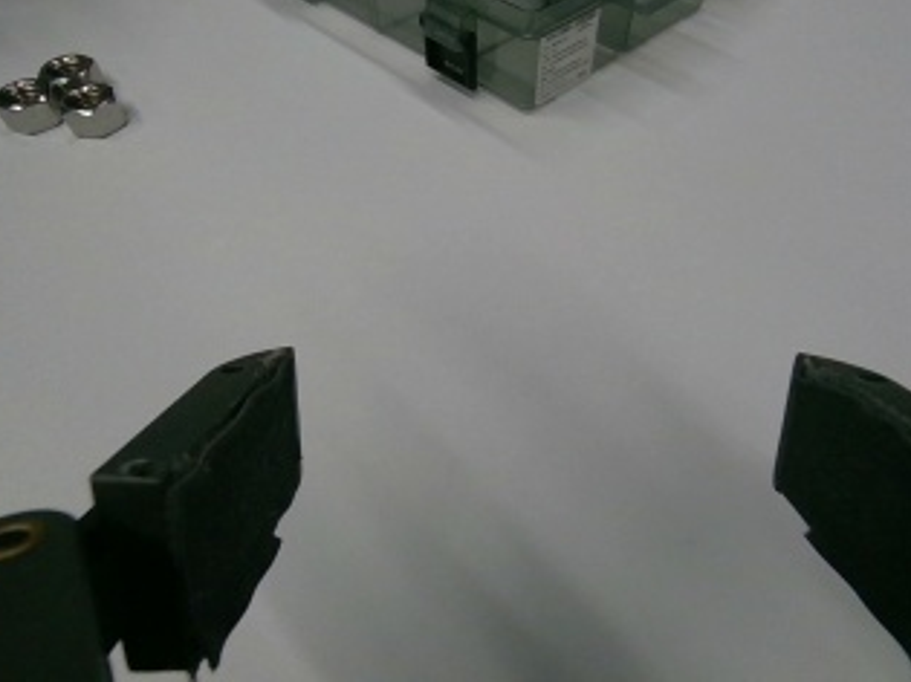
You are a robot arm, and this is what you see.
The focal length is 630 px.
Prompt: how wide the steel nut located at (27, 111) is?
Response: 2.0 cm.

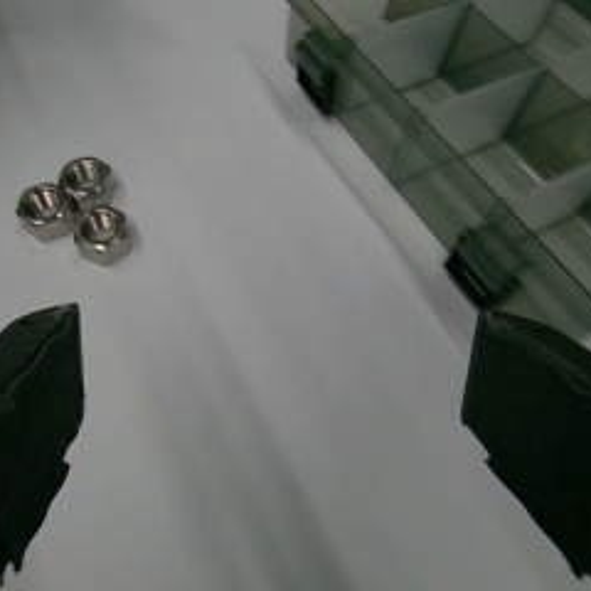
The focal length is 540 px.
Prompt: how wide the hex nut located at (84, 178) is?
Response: 2.2 cm.

